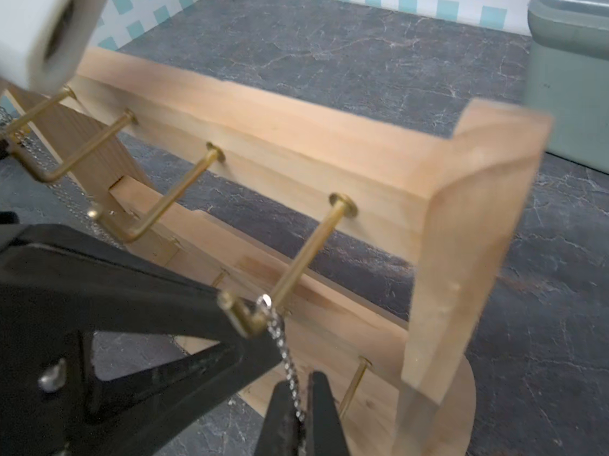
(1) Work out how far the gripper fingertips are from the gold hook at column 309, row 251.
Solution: Approximately 4.8 centimetres.
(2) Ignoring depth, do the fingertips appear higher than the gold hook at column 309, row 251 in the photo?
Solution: No.
